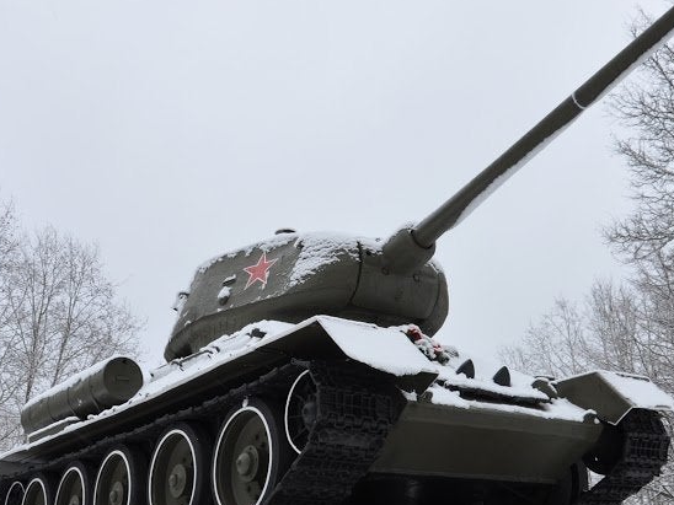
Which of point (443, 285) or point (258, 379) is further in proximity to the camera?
point (443, 285)

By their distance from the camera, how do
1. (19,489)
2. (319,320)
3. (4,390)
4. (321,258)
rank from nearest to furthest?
(319,320) < (321,258) < (19,489) < (4,390)

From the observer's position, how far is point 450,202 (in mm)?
7468

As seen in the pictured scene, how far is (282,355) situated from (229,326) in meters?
1.77

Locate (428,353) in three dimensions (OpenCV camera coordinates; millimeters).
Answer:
(680, 747, 6857)

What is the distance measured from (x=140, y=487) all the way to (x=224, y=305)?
5.53 feet

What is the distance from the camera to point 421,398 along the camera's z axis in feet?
20.2

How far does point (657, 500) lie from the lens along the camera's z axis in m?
18.2

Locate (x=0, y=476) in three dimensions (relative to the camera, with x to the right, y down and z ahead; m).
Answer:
(-3.96, 2.65, 11.21)

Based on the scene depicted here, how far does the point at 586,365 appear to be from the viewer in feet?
63.4

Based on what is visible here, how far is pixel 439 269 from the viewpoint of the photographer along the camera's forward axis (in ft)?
28.1

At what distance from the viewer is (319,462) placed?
5918 mm

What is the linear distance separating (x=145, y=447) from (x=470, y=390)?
3.25 meters

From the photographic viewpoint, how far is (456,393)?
21.4ft

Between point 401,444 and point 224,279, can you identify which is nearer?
point 401,444

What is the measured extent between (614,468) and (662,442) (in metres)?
0.45

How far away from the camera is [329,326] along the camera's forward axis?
5918mm

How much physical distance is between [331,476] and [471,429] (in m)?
1.13

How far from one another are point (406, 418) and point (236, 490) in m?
1.51

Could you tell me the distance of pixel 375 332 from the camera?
6163 millimetres

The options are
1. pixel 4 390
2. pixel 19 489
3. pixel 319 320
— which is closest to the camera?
pixel 319 320

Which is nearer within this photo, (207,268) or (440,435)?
(440,435)

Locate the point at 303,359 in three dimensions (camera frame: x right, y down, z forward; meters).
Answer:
(-0.22, 0.71, 6.21)
